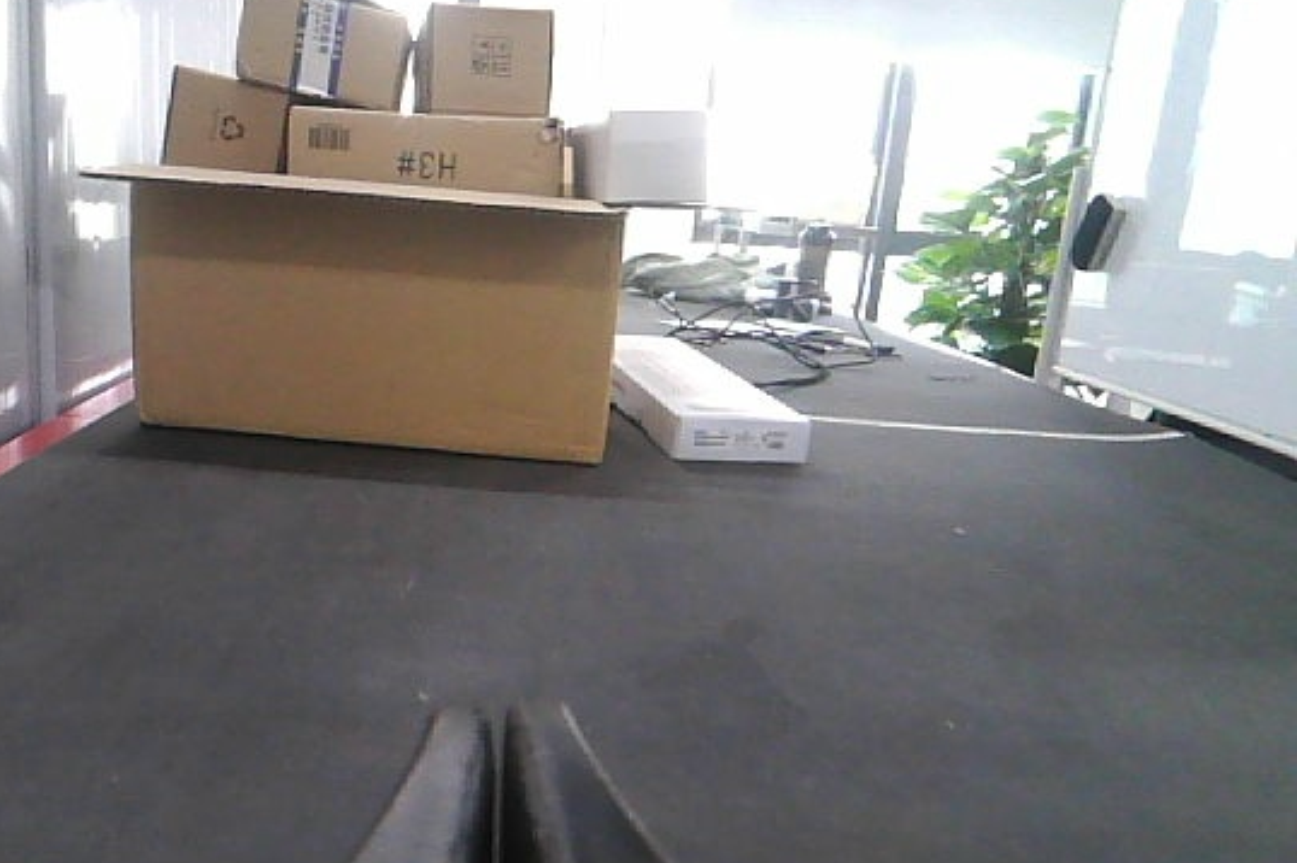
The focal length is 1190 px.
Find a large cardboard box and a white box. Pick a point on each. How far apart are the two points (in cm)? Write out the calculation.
Large cardboard box: pixel (350, 312), depth ≈ 108.7 cm
White box: pixel (635, 157), depth ≈ 98.8 cm
Offset across the image ≈ 27.3 cm
Depth offset = 108.7 - 98.8 = 9.9 cm
Distance = √(offset across the image² + depth offset²) = √(27.3² + 9.9²) = 29.0 cm
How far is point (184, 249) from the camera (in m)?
1.077
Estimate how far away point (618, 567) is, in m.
0.836
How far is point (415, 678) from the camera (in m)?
0.631
